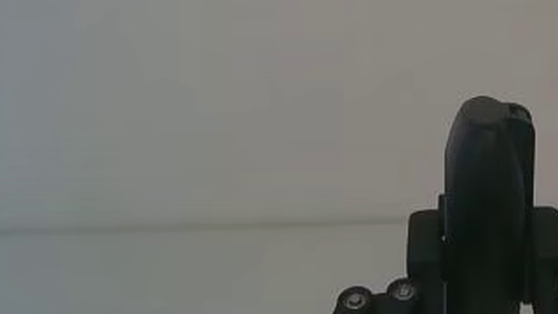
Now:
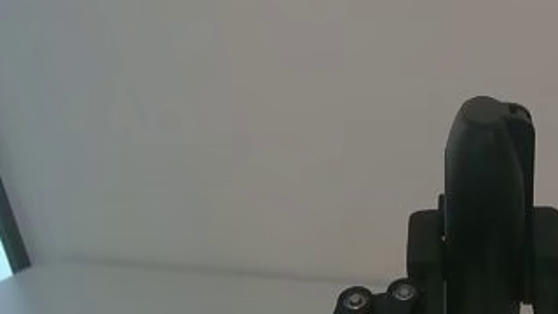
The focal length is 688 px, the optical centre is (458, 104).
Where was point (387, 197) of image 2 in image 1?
[276, 140]
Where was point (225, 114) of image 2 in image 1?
[99, 65]
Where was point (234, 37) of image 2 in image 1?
out of view
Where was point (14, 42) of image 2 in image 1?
out of view
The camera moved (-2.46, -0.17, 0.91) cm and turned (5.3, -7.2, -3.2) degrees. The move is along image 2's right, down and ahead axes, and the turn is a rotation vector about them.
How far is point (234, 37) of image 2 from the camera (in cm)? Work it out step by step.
In image 1: out of view, so can't triangulate
Depth ≈ 59.4 cm
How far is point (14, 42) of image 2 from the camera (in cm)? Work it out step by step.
In image 1: out of view, so can't triangulate
Depth ≈ 70.2 cm
